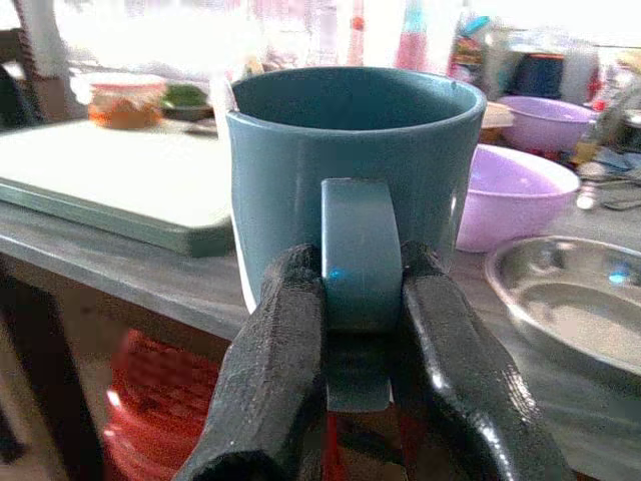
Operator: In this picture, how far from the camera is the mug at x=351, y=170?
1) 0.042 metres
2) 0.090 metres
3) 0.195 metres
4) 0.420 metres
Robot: 2) 0.090 metres
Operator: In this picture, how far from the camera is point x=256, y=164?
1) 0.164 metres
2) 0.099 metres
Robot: 2) 0.099 metres
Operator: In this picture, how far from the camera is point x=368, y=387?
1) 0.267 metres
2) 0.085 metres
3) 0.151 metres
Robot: 2) 0.085 metres
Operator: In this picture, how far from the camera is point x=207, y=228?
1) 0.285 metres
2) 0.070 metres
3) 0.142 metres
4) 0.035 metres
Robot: 1) 0.285 metres
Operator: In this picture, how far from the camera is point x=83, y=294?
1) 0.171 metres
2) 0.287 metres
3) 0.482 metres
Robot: 2) 0.287 metres
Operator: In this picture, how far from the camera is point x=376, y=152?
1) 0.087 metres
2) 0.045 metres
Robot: 1) 0.087 metres
